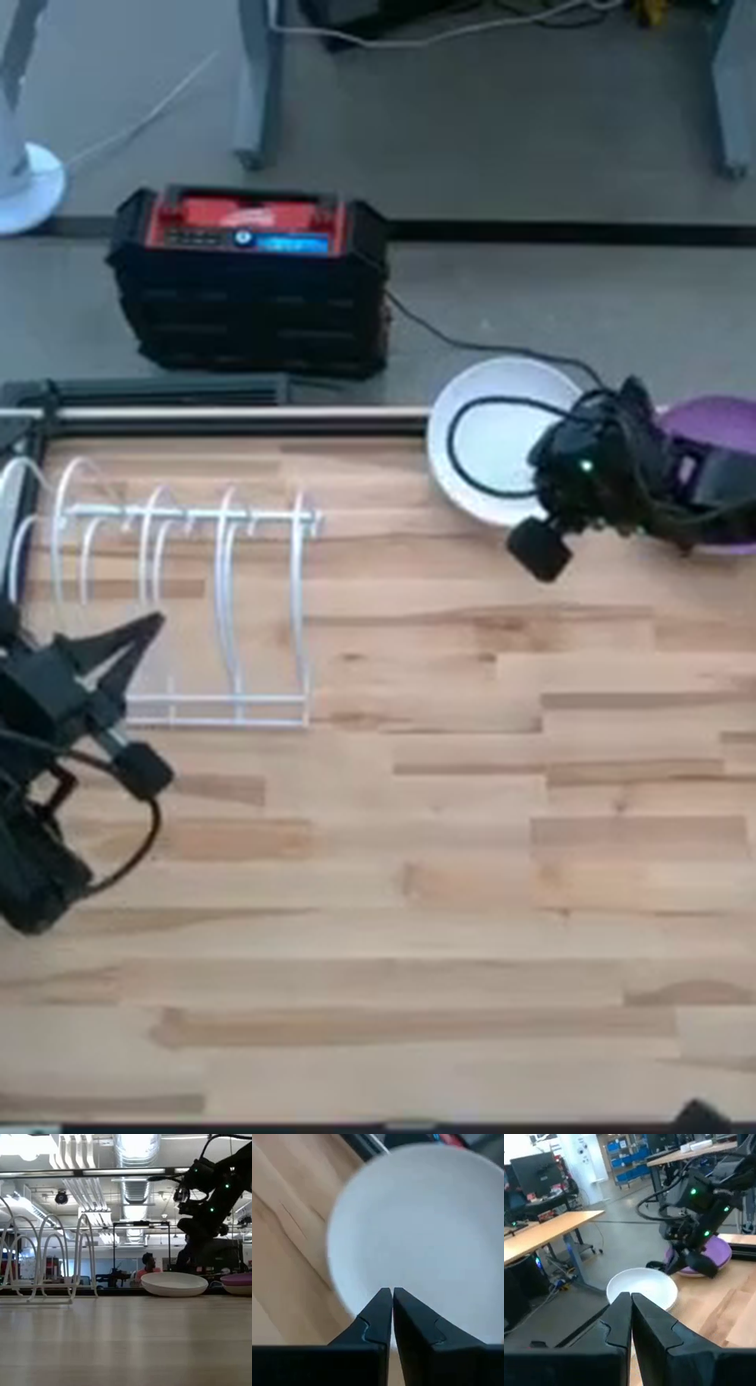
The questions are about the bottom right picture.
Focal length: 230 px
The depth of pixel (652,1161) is 317 centimeters.
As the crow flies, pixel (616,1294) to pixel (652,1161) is 293 centimeters.
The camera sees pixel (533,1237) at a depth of 198 centimeters.
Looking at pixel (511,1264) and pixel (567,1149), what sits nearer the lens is pixel (511,1264).
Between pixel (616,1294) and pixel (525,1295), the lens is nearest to pixel (616,1294).
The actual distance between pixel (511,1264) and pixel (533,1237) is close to 40 centimeters.
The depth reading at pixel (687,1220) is 49 centimeters.
